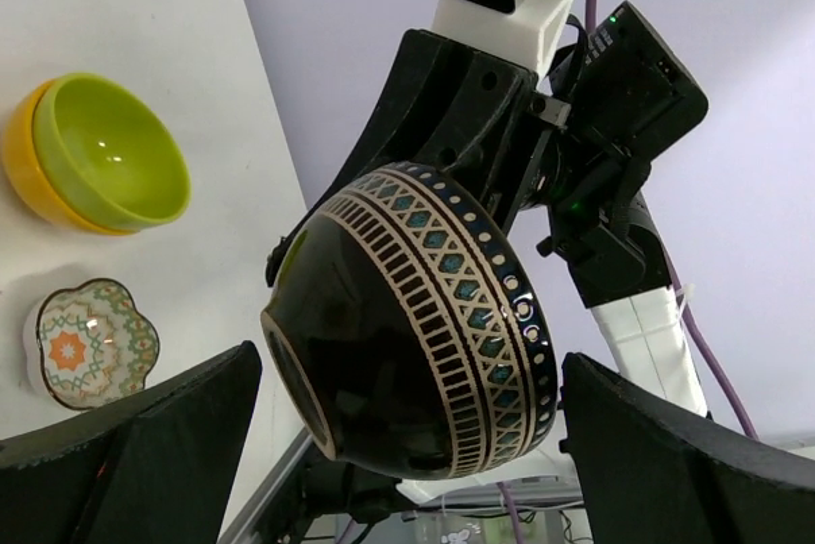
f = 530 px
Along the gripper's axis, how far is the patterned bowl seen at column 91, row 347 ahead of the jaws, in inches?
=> 5.4 in
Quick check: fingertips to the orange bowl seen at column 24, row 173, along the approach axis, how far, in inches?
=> 7.3 in
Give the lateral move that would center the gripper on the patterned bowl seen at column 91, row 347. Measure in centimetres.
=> left: 25.2 cm
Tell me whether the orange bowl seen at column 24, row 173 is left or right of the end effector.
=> left
